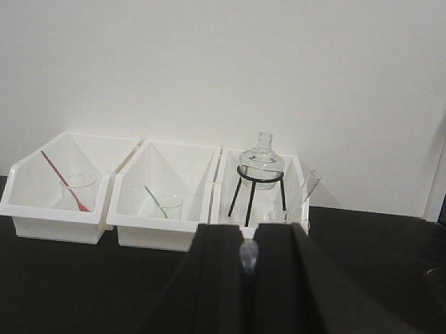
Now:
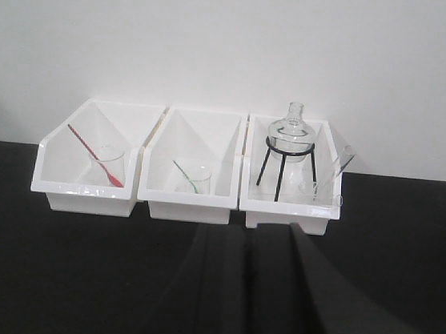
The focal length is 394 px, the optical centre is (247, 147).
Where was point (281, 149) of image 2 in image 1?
[251, 176]
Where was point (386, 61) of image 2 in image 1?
[349, 99]
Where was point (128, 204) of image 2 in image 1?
[96, 230]
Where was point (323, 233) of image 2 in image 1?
hidden
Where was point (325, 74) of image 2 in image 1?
[294, 110]
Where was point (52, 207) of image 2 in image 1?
[18, 233]
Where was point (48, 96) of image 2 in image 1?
[23, 127]
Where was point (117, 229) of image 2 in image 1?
[83, 255]
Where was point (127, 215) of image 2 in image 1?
[95, 242]
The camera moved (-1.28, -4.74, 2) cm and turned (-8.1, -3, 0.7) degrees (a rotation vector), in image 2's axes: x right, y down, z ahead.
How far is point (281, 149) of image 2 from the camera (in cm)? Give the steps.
In image 1: (251, 176)
Lens distortion: small
Without the rotation = (251, 176) rotated by (8.1, 3, -0.7) degrees = (272, 120)
Shift in y = 120 − 149 = -29 px
Pixels from centre = 120 − 147 = -27 px
Depth = (focal length × move down − pixels from centre × move ahead) ÷ shift = (394 × (-4.74) − (-27) × 2) ÷ (-29) = (-1867.56 − (-54)) ÷ (-29) = -1813.56 ÷ (-29) = 62.5 cm
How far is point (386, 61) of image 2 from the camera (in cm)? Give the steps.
In image 1: (349, 99)
Lens distortion: small
Without the rotation = (349, 99) rotated by (8.1, 3, -0.7) degrees = (374, 38)
Shift in y = 38 − 61 = -23 px
Pixels from centre = 38 − 147 = -109 px
Depth = (focal length × move down − pixels from centre × move ahead) ÷ shift = (394 × (-4.74) − (-109) × 2) ÷ (-23) = (-1867.56 − (-218)) ÷ (-23) = -1649.56 ÷ (-23) = 71.7 cm
